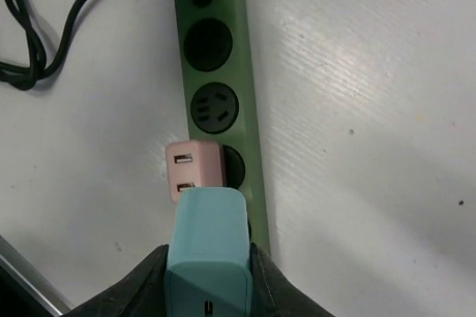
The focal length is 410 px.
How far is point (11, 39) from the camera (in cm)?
38.7
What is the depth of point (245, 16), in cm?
29.9
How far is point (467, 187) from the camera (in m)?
0.268
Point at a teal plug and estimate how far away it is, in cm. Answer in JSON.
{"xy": [208, 282], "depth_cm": 10.4}
